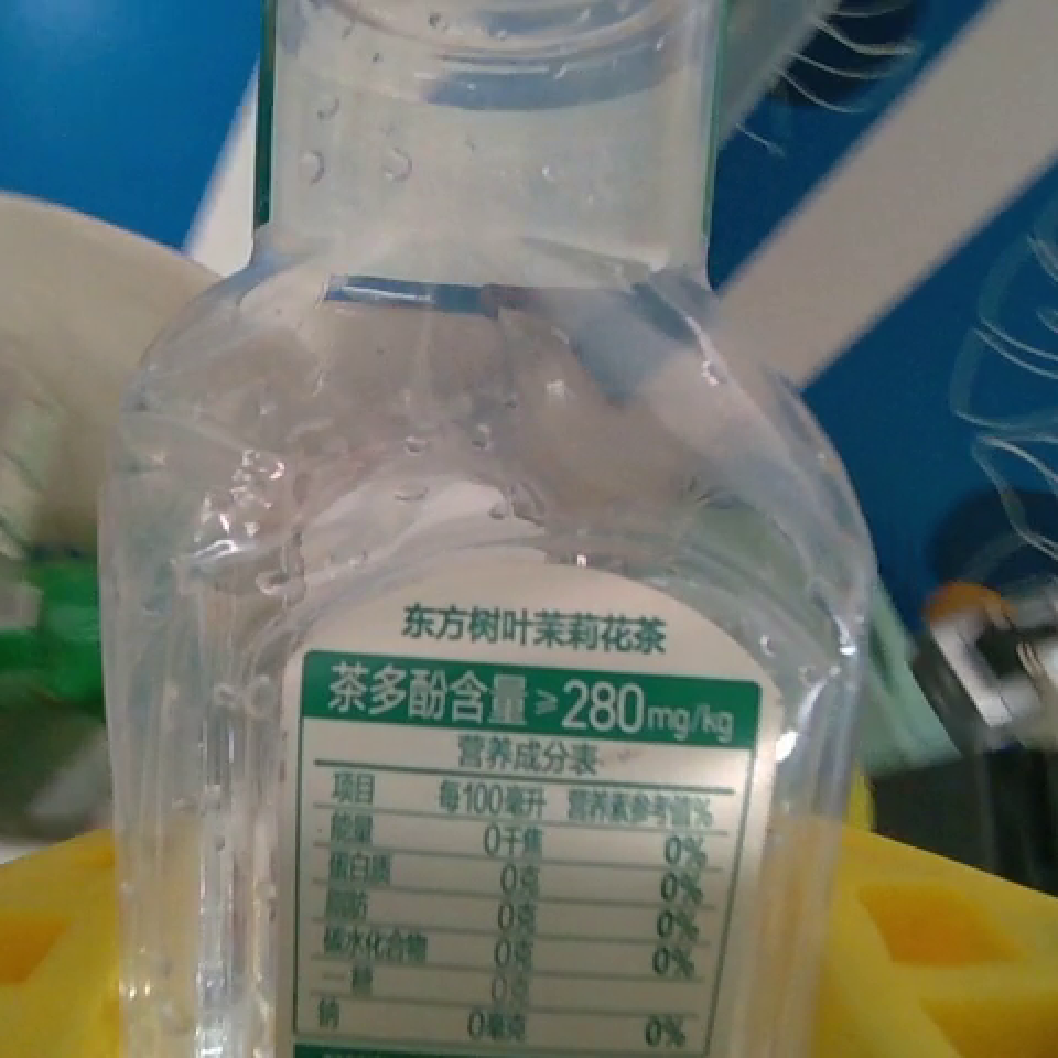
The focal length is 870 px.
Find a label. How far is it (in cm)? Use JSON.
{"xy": [532, 748], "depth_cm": 5.9}
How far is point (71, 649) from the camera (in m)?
0.351
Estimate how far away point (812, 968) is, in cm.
6.0
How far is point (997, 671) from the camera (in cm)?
31.1
